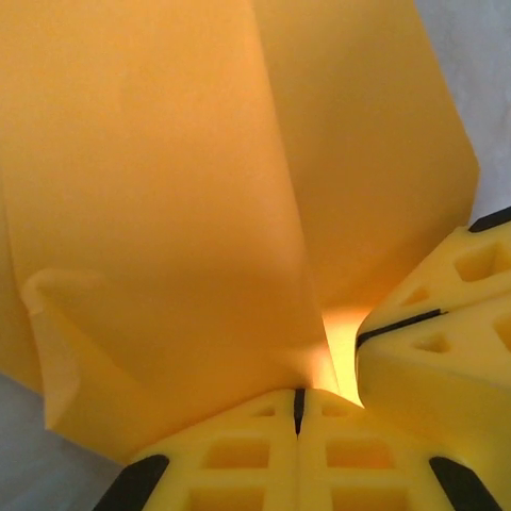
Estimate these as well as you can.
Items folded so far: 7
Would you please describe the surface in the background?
It is a plain, pale greyish surface.
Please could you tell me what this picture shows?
It shows a close-up of yellow gripper fingers with black parts at a creased, yellow-orange, sheet-like item, with a greyish surface behind.
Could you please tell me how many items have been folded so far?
So far, 7 items have been folded.
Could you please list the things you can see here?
I can see a yellow-orange, creased sheet-like item, yellow gripper fingers with black parts, and a greyish surface.
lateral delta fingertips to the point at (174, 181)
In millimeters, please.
left 19
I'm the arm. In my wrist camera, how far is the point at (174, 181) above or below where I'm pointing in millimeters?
up 54
